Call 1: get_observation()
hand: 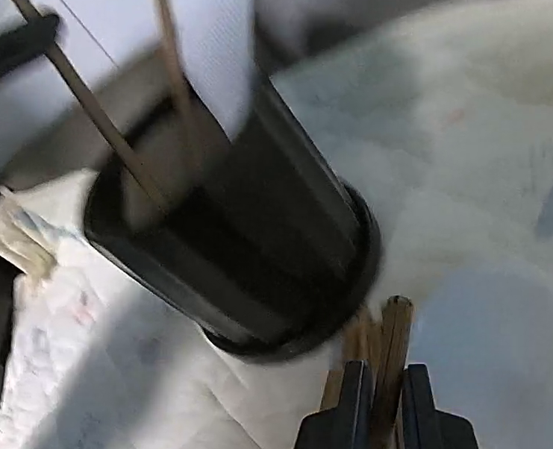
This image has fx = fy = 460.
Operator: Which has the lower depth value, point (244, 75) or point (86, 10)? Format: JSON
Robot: {"result": "point (244, 75)"}
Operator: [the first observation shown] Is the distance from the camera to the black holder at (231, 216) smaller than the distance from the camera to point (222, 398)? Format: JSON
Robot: {"result": true}
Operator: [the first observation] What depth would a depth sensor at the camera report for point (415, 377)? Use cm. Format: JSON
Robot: {"result_cm": 10.5}
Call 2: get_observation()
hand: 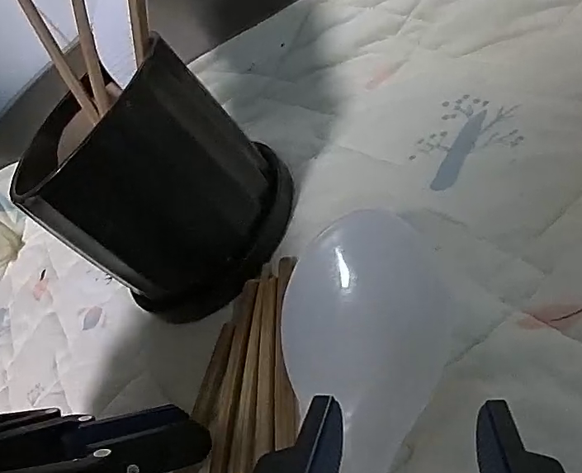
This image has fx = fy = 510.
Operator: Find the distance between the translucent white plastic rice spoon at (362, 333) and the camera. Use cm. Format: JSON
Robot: {"result_cm": 17.4}
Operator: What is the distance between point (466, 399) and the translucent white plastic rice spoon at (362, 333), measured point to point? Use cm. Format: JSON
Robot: {"result_cm": 4.3}
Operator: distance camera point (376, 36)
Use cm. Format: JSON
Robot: {"result_cm": 28.4}
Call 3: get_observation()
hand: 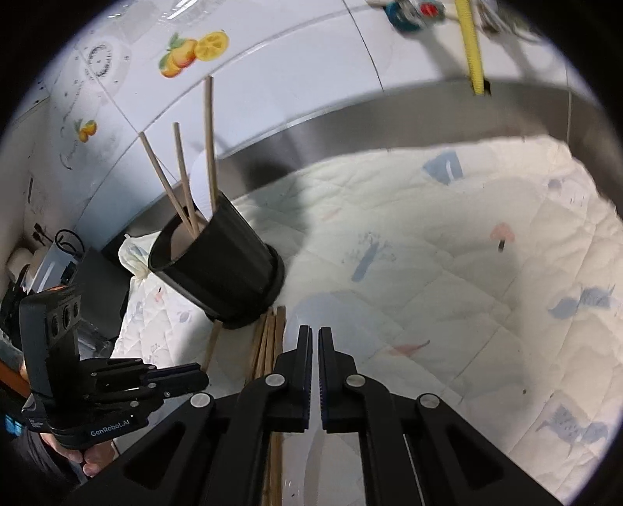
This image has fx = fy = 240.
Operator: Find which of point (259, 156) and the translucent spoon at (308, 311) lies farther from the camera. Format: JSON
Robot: {"result": "point (259, 156)"}
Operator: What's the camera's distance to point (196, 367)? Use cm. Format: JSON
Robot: {"result_cm": 17.9}
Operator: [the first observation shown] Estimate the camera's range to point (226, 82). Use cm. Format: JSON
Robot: {"result_cm": 19.4}
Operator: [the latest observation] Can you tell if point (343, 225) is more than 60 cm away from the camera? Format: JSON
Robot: {"result": false}
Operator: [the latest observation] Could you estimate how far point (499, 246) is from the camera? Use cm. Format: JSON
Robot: {"result_cm": 16.8}
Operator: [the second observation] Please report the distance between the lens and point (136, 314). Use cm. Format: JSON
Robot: {"result_cm": 29.5}
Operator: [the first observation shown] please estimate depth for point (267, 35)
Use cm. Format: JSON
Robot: {"result_cm": 27.7}
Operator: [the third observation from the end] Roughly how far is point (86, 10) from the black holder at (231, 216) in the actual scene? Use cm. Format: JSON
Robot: {"result_cm": 24.5}
